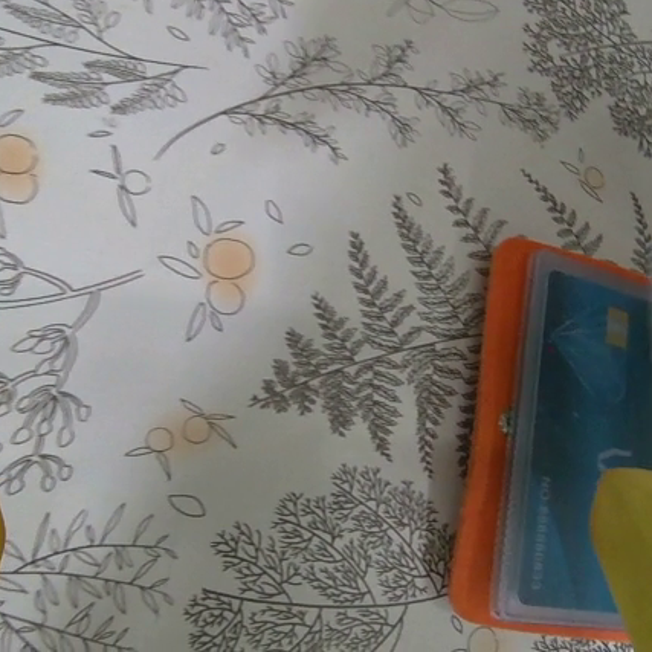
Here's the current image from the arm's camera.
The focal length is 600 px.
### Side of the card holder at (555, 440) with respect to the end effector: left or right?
Right

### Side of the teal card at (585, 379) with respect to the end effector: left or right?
Right

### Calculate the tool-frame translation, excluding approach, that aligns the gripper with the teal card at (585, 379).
0.081 m right, then 0.022 m down

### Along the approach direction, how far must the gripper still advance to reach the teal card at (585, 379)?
0.066 m

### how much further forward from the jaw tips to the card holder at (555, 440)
0.054 m

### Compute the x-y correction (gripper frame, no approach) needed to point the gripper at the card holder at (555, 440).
0.070 m right, then 0.033 m down

